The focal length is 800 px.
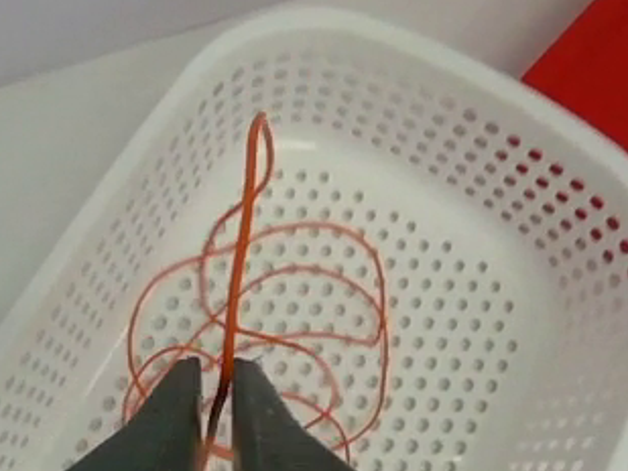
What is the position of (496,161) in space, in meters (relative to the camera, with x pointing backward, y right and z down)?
(-0.403, 0.088, -0.035)

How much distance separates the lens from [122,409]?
382 millimetres

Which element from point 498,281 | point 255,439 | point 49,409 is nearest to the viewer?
point 255,439

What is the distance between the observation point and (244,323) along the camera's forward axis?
0.405 m

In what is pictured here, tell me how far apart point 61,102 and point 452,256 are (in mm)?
229

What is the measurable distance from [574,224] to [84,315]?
23.6cm

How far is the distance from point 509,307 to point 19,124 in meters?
0.281

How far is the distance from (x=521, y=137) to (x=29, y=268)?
25.1 centimetres

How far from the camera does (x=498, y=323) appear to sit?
0.423 metres

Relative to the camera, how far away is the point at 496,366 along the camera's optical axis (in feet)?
1.361

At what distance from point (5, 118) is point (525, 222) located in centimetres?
28.3

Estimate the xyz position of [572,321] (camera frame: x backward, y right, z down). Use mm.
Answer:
(-409, 127, 43)

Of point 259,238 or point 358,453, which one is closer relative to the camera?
point 358,453

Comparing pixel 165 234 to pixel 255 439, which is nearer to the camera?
pixel 255 439

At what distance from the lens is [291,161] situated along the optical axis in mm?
439

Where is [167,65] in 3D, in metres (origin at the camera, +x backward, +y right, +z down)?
(-0.453, -0.084, -0.096)

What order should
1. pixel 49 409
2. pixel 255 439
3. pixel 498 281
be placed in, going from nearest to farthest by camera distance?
pixel 255 439 → pixel 49 409 → pixel 498 281

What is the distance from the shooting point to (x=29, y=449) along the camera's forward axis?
0.364 meters

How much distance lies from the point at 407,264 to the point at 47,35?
225mm

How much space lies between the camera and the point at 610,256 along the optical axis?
1.279ft

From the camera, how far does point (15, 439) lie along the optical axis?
0.347 metres

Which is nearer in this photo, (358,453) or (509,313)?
(358,453)

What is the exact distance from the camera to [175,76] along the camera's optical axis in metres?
0.452
